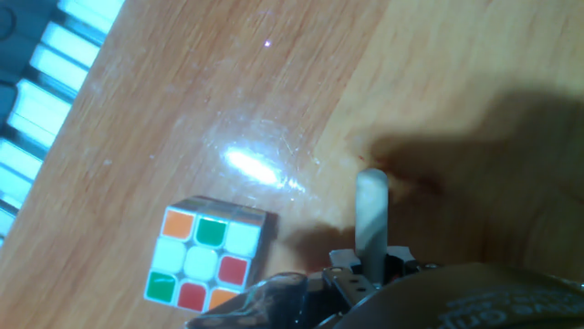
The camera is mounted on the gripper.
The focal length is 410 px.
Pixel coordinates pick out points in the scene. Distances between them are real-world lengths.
Euclidean distance pixel (453, 233) to pixel (478, 133)	7 centimetres.
viewer distance to pixel (478, 133)	28 centimetres.
pixel (33, 302) depth value	29 centimetres.
camera depth of pixel (151, 183)	29 centimetres.
camera range to pixel (248, 194)	29 centimetres.
